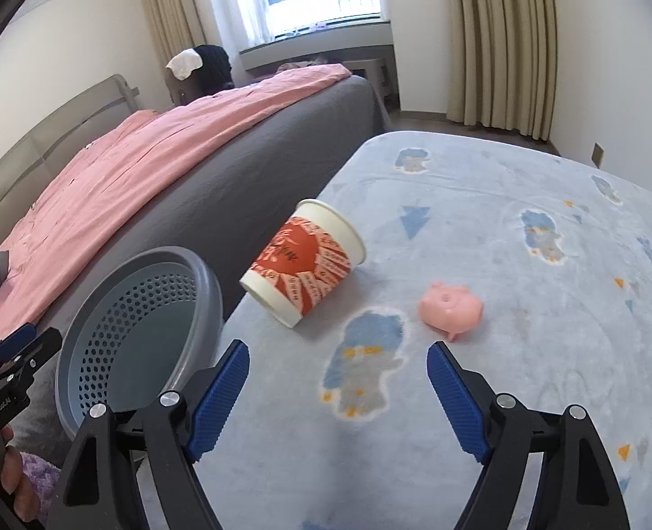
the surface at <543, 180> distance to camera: 29 cm
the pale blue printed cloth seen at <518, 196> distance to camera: 28 cm
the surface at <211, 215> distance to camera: 45 cm
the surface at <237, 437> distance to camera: 16 cm
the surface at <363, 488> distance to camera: 12 cm
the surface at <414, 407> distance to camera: 15 cm
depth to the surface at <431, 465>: 12 cm
